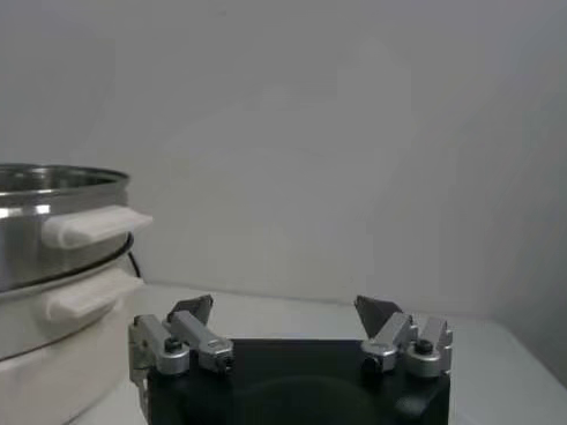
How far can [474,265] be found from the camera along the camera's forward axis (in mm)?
575

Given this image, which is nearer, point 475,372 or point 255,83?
point 475,372

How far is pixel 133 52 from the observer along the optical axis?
24.58 inches

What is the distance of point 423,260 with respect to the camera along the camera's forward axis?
588mm

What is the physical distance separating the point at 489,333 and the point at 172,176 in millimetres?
562

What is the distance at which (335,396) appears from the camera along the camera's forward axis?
13.1cm

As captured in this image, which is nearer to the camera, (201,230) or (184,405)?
(184,405)

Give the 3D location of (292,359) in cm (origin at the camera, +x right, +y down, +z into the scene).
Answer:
(0.4, 6.0, 15.3)

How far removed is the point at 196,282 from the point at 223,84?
333 mm

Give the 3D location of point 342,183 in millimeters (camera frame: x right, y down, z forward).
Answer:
(90, -45, 589)

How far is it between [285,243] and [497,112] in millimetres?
358

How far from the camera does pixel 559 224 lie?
53.9cm

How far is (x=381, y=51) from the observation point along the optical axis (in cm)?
54.0

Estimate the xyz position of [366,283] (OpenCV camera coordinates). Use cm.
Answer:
(13.3, 11.5, 61.6)

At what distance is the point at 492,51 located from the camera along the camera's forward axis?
51.2cm

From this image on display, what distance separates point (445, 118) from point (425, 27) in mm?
127

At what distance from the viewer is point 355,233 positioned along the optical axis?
1.973 feet

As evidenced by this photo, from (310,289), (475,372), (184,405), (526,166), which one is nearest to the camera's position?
(184,405)

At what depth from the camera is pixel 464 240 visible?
0.569 meters

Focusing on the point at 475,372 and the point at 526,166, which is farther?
the point at 526,166

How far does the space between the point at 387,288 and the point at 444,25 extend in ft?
1.271

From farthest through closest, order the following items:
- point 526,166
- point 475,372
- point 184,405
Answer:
1. point 526,166
2. point 475,372
3. point 184,405

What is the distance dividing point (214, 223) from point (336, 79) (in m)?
0.305
